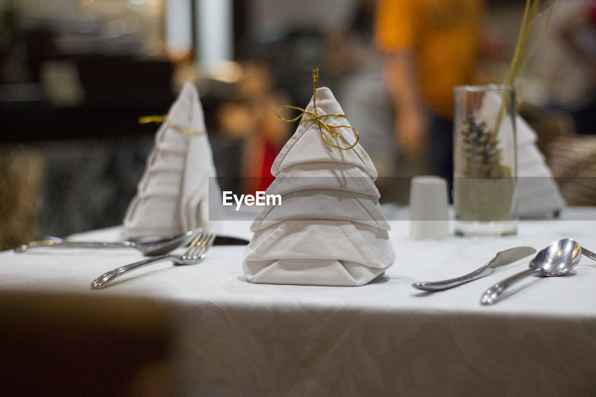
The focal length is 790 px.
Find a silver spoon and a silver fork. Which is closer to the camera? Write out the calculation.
Silver spoon: at (137, 244), depth: about 86.4 cm
Silver fork: at (179, 260), depth: about 78.3 cm
Compare the depths: 78.3 < 86.4
Answer: silver fork
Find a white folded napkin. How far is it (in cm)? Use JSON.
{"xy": [321, 211], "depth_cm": 70.8}
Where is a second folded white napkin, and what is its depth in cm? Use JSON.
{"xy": [176, 175], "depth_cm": 93.4}
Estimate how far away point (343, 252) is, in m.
0.697
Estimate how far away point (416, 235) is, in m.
0.921
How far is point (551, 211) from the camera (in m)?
1.063
